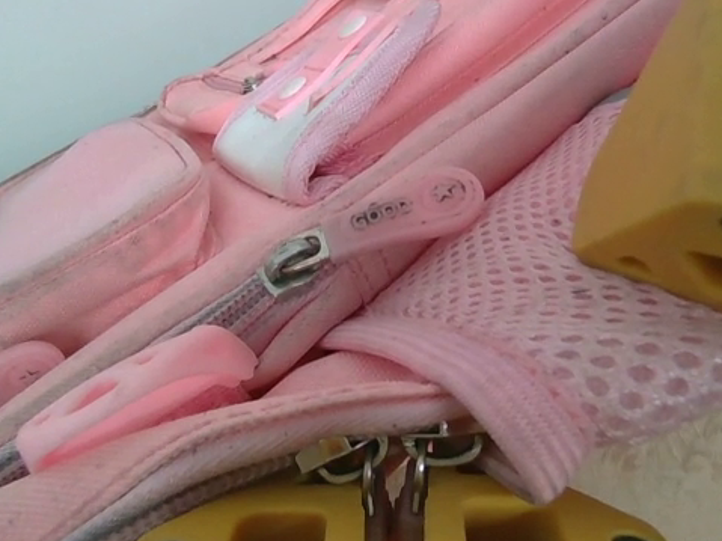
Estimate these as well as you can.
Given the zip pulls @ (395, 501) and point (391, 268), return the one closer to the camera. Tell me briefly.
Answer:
Depth-wise, of the zip pulls @ (395, 501) and point (391, 268), the nearer is the zip pulls @ (395, 501).
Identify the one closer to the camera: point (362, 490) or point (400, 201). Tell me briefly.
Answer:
Between point (362, 490) and point (400, 201), the lens is nearest to point (362, 490).
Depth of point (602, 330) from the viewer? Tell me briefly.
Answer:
Point (602, 330) is at a depth of 6.5 cm.
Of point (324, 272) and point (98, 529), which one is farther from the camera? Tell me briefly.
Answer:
Of point (98, 529) and point (324, 272), the one with the larger depth is point (324, 272).
